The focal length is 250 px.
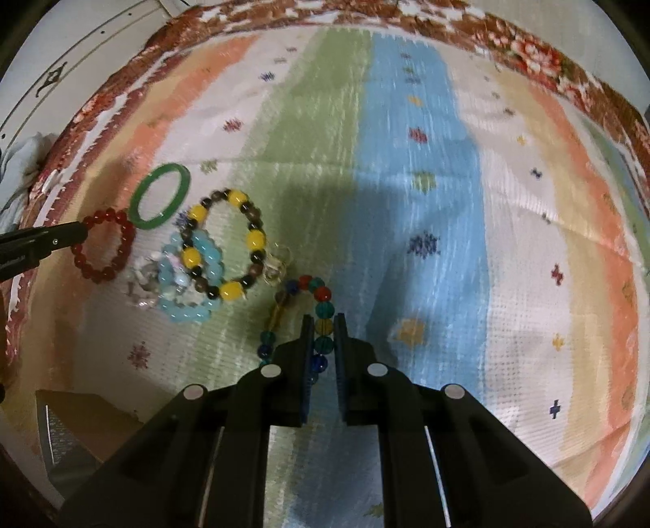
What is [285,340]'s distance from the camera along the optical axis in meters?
0.148

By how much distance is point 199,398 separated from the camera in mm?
62

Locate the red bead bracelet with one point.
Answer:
(104, 245)

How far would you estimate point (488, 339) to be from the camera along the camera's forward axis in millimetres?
137

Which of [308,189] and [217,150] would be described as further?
[217,150]

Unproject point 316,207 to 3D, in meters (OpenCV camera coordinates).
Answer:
(-0.006, -0.040, 0.179)

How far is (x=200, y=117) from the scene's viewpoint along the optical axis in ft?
0.765

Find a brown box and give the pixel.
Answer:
[85,421]

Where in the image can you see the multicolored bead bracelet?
[322, 308]

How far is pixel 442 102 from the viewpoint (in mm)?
227

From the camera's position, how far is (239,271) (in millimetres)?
165

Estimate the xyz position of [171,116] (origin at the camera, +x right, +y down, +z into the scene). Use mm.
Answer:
(-205, -196, 244)

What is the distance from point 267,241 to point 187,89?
324 mm

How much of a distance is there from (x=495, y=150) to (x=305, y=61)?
28.0 centimetres

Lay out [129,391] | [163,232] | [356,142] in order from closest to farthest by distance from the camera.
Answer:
[129,391]
[163,232]
[356,142]

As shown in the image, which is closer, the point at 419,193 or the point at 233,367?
the point at 233,367

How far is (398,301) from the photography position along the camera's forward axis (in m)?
0.150

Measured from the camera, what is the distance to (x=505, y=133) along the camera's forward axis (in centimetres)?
20.8

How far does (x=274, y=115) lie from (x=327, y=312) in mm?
212

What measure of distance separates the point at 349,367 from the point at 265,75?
355mm
